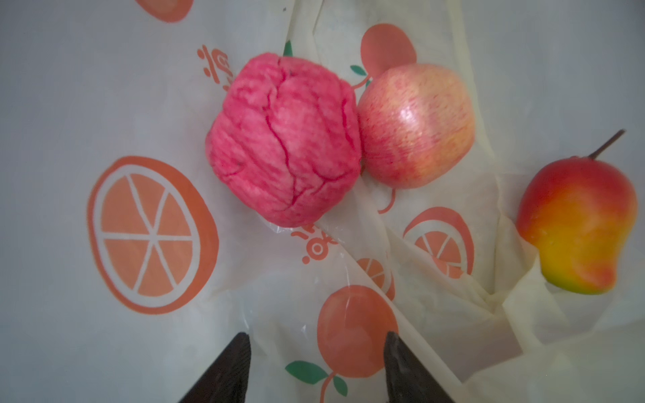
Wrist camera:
If the aim is to nudge the pink wrinkly fruit @ (286, 146) so it ends up nearer the pale red round fruit @ (417, 126), should the gripper contact the pink wrinkly fruit @ (286, 146) on its right or left side from the camera's perspective?
left

If the pale red round fruit @ (417, 126) and the pink wrinkly fruit @ (286, 146) swapped places, which way would the pink wrinkly fruit @ (286, 146) have to move across the image, left or right?
right

